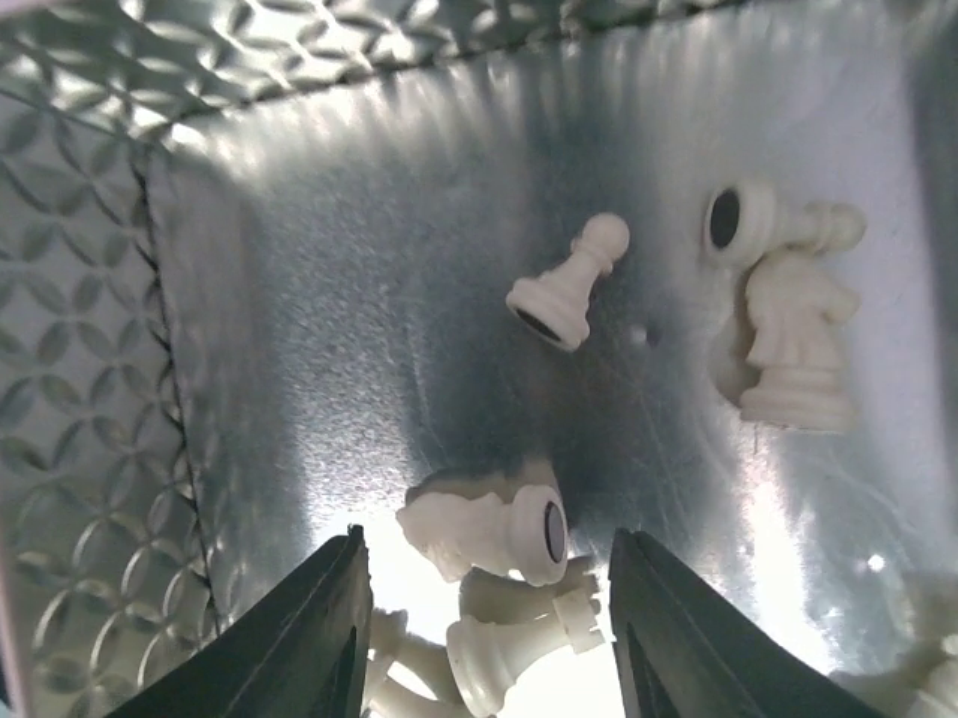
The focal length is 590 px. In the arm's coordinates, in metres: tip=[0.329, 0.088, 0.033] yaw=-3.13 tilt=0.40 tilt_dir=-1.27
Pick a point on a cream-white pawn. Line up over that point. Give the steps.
Cream-white pawn: at (550, 302)
Where the gripper would land: (495, 543)
Error right in the picture ≈ 0.009 m
Error up in the picture ≈ 0.043 m
Picture right, in the arm's axes = (cos(yaw), sin(yaw)) = (cos(-3.13), sin(-3.13)) = (-1.000, -0.012)
Picture up, in the arm's axes = (-sin(yaw), cos(yaw)) = (0.012, -1.000)
Move = error right * picture right + error up * picture up = 0.009 * (-1.000, -0.012) + 0.043 * (0.012, -1.000) = (-0.008, -0.043) m
New position = tip + move = (0.329, 0.088) + (-0.008, -0.043) = (0.321, 0.045) m
Length of the move = sqrt((-0.008)^2 + (-0.043)^2) = 0.044 m
Lined up already (within 0.02 m)? 0.044 >= 0.02, so no
